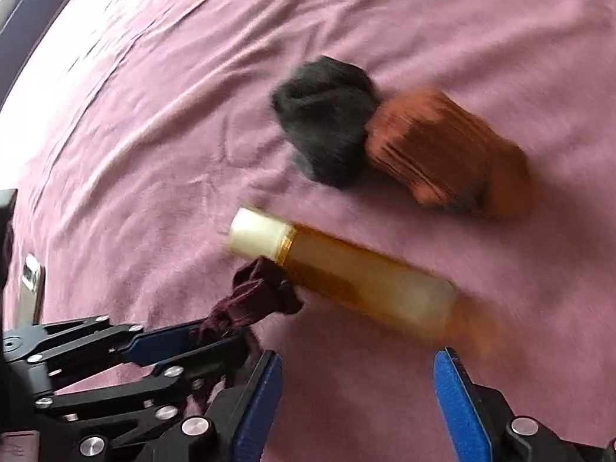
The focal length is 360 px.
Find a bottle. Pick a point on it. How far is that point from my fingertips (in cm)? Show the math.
Where the fingertips would meet: at (359, 365), depth ≈ 12.9 cm
Bottle: at (396, 293), depth ≈ 15.6 cm
Ahead = object depth − fingertip depth = 15.6 − 12.9 = 2.7 cm
Right of the fingertips ≈ 1.6 cm
Down from the fingertips ≈ -2.4 cm
Distance = √(ahead² + right² + down²) = √(2.7² + 1.6² + (-2.4)²) = 4.0 cm
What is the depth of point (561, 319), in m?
0.15
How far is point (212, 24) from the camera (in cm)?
27.2
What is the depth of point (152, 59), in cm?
30.0
